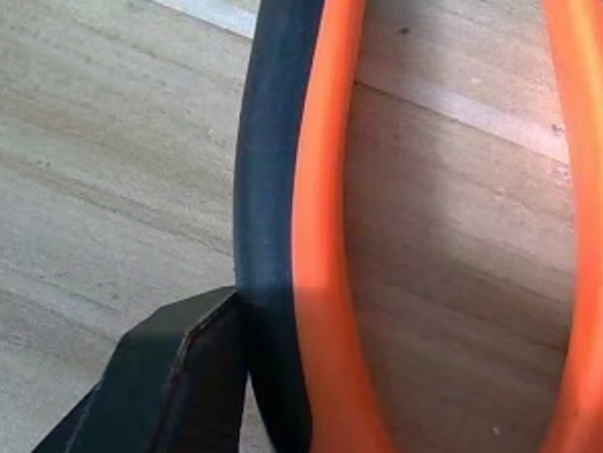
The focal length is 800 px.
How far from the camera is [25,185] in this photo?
121mm

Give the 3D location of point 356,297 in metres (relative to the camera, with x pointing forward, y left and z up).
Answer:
(0.107, -0.007, -0.010)

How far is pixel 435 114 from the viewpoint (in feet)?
0.366

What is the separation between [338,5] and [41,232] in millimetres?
54

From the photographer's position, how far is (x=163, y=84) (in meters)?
0.120

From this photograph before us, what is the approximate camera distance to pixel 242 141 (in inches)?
3.84

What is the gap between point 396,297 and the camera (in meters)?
0.107

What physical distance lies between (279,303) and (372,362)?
0.021 meters

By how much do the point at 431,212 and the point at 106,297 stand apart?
0.155 ft

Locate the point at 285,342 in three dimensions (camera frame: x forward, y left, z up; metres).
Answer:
(0.090, 0.002, -0.013)

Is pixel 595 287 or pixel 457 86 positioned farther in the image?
pixel 457 86

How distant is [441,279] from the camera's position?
106 millimetres

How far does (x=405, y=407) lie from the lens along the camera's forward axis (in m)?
0.104

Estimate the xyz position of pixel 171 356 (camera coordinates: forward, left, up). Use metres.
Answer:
(0.076, 0.012, -0.012)

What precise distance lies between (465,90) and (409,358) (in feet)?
0.126

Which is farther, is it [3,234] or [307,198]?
[3,234]

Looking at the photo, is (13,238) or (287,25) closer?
(287,25)

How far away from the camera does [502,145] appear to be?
10.9 centimetres

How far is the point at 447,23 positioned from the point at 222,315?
0.180ft

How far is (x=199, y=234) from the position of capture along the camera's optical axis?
115 mm

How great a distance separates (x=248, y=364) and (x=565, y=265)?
4.3cm
